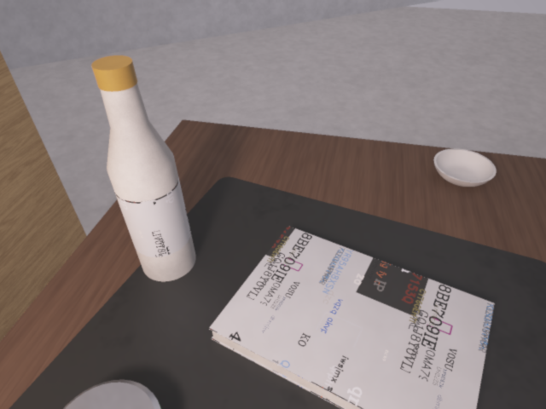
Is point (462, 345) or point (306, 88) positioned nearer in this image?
point (462, 345)

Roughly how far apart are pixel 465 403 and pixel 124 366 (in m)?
0.294

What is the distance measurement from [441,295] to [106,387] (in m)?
0.314

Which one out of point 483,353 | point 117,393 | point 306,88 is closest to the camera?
point 117,393

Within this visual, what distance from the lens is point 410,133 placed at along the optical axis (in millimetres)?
2231

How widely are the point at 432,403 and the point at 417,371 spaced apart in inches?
1.04

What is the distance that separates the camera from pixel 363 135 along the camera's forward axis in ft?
7.282

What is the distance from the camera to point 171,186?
1.229 feet

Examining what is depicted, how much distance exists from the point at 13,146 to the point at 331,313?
0.714 metres

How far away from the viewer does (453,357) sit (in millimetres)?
344

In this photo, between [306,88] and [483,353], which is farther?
[306,88]

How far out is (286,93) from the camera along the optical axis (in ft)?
8.668

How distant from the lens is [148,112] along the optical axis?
2.466 meters

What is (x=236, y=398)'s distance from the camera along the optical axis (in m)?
0.342

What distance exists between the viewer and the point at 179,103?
2.554m

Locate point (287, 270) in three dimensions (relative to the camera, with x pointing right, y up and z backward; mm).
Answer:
(16, -70, -423)

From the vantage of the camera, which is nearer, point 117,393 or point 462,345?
point 117,393

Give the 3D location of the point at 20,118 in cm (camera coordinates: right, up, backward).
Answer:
(-48.8, 16.6, -78.4)

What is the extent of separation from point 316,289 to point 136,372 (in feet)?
0.602

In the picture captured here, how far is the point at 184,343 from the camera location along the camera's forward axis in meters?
0.382

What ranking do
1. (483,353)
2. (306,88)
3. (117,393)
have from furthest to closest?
1. (306,88)
2. (483,353)
3. (117,393)

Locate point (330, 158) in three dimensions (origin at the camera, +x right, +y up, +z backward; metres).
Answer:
(0.089, 0.071, -0.611)

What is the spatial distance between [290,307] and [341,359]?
0.069 metres
